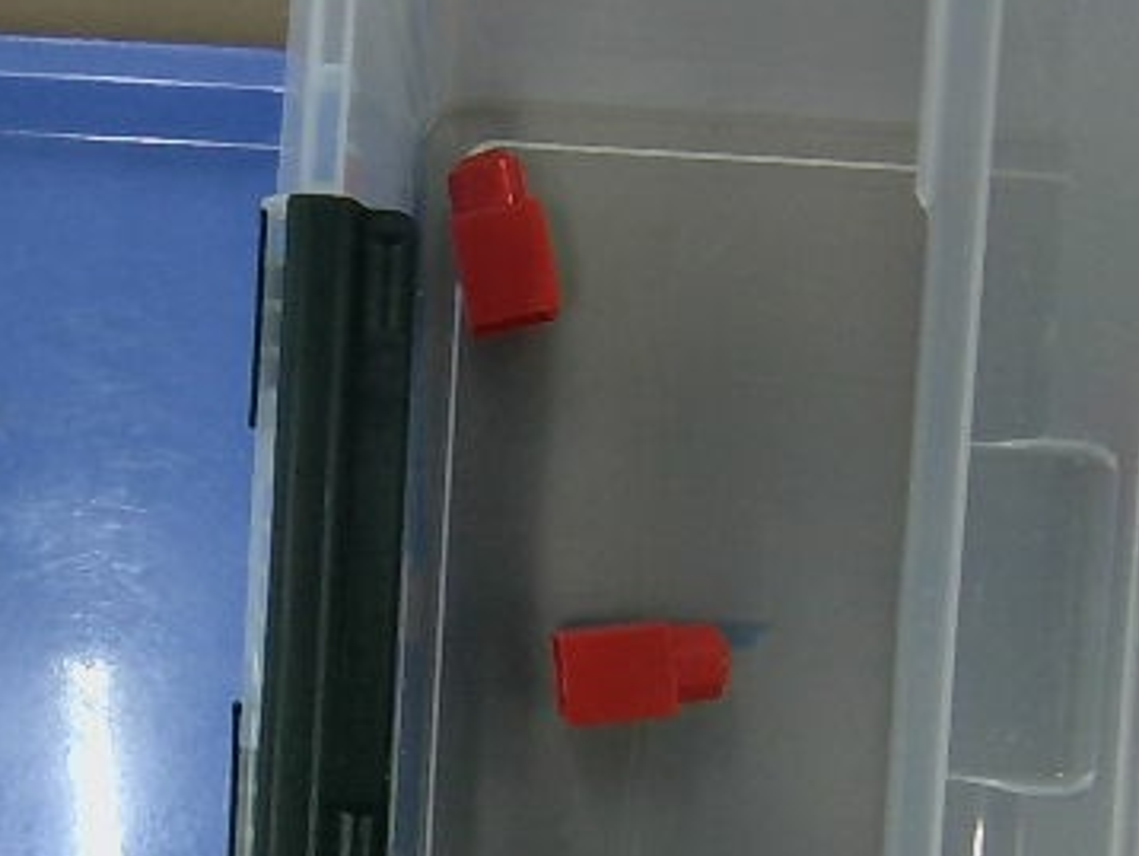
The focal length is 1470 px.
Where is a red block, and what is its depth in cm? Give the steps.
Pixel: (507, 272)
Edges: (485, 151), (518, 326)
Size in pixels = sqrt((518 - 485)^2 + (326 - 151)^2) = 178 px
Real size ≈ 6.0 cm
Distance from the camera = focal length * real size / size in pixels = 1470 * 6.0 / 178 = 49.6 cm
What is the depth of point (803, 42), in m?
0.52
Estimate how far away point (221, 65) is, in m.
0.50
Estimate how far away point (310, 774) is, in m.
0.35
